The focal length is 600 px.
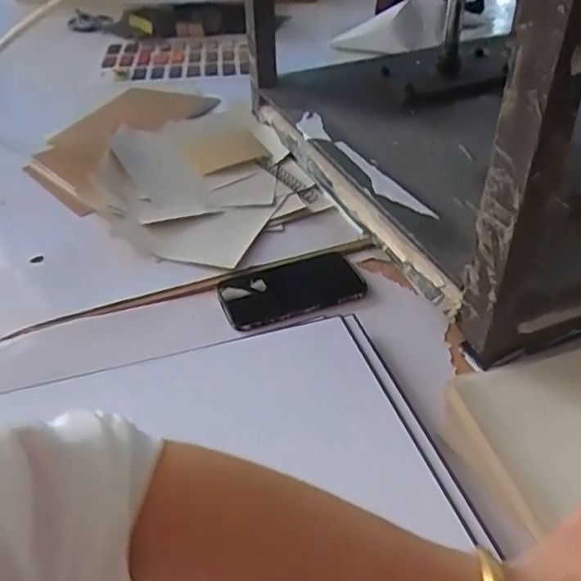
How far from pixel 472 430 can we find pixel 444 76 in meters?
0.539

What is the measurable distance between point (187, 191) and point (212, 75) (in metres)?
0.388

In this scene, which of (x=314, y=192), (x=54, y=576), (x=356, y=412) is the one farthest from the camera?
(x=314, y=192)

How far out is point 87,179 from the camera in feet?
2.489

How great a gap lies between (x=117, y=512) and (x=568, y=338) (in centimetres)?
45.9

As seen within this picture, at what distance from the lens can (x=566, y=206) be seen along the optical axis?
1.932ft

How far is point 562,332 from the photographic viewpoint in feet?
1.797

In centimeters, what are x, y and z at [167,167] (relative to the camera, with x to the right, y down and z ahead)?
(-17.8, -17.8, 86.0)

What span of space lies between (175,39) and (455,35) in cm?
60.1

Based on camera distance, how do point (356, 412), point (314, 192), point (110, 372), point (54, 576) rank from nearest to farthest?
point (54, 576) → point (110, 372) → point (356, 412) → point (314, 192)

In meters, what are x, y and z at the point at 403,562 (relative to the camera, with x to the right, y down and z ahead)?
(0.056, 0.134, 0.293)

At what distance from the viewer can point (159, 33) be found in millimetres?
1194

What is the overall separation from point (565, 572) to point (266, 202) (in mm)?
518

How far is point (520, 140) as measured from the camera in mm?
404

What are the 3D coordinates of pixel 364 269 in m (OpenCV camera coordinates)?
(0.082, -0.023, 0.655)

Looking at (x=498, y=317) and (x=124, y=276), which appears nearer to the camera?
(x=498, y=317)

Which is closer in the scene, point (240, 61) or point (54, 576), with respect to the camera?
point (54, 576)

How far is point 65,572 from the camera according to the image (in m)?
0.232

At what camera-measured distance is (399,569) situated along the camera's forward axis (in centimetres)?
29.2

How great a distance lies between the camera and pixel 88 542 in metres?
0.234

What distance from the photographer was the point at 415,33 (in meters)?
1.100

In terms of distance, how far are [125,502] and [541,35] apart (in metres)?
0.350

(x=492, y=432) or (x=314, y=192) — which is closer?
(x=492, y=432)
